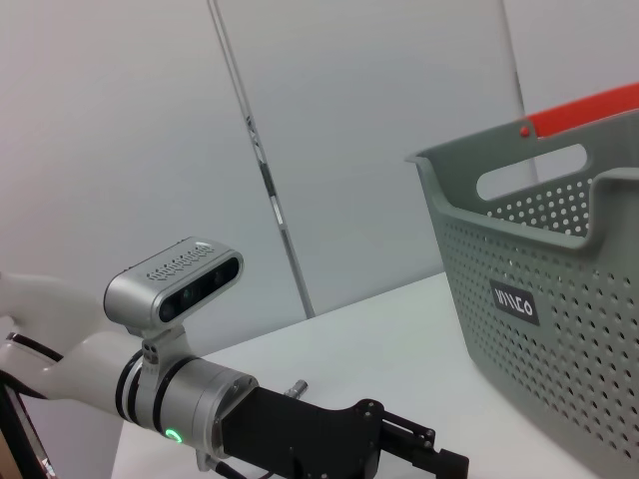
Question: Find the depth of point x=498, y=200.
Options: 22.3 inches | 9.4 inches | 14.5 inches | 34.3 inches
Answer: 22.3 inches

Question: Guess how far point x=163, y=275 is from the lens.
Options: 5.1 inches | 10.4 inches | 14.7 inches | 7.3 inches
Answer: 14.7 inches

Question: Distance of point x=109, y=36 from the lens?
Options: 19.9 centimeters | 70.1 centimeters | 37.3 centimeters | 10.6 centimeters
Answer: 70.1 centimeters

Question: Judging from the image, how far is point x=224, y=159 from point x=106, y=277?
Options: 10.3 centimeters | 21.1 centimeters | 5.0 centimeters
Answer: 21.1 centimeters

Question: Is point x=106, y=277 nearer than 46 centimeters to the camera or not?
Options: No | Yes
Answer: No

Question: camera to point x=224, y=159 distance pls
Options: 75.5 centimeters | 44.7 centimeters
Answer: 75.5 centimeters

